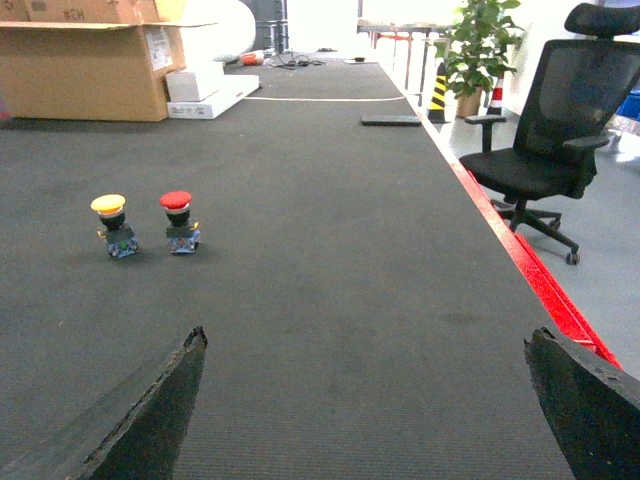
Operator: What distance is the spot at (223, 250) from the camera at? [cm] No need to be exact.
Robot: 55 centimeters.
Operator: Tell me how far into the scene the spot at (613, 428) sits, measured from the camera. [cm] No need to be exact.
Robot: The camera is 7 centimeters from the spot at (613, 428).
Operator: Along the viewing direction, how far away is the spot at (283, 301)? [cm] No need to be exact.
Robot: It's roughly 46 centimeters from the lens.
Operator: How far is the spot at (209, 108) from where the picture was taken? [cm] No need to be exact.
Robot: 117 centimeters or so.
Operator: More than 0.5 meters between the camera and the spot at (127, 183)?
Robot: Yes.
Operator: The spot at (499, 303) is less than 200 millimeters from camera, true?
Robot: No.
